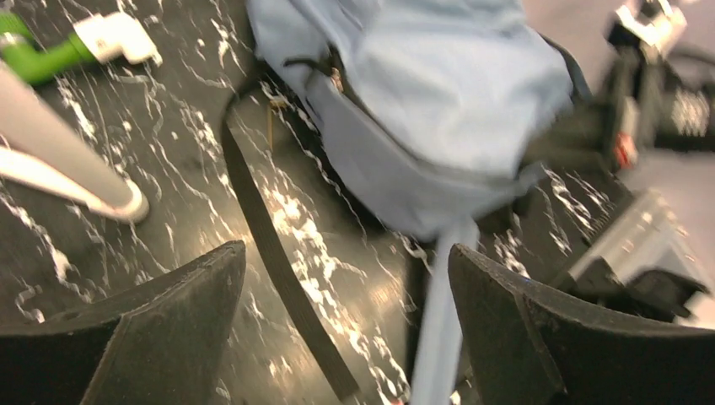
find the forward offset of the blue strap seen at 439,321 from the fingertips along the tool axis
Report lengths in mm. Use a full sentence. The along-axis distance from the fingertips to the blue strap seen at 439,321 works out to 100 mm.
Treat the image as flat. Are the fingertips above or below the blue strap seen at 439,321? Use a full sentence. The fingertips appear above the blue strap seen at 439,321 in the image.
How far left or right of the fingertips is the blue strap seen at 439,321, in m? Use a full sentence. The left/right displacement of the blue strap seen at 439,321 relative to the tool tip is 0.114 m right.
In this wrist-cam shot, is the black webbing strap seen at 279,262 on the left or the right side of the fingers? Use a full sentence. With respect to the fingers, the black webbing strap seen at 279,262 is located on the left.
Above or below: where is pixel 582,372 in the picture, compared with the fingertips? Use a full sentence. Pixel 582,372 appears below the fingertips in the picture.
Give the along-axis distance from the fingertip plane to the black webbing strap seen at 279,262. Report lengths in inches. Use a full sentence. The along-axis distance from the fingertips to the black webbing strap seen at 279,262 works out to 5.3 in.
